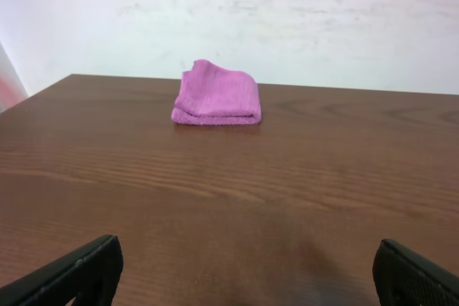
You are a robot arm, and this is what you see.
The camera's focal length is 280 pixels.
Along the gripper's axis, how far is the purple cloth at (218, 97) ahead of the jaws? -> About 41.7 centimeters.
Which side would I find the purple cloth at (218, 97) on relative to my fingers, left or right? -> Left.
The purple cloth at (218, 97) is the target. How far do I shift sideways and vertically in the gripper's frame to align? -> Left 4.9 centimeters / down 5.5 centimeters.
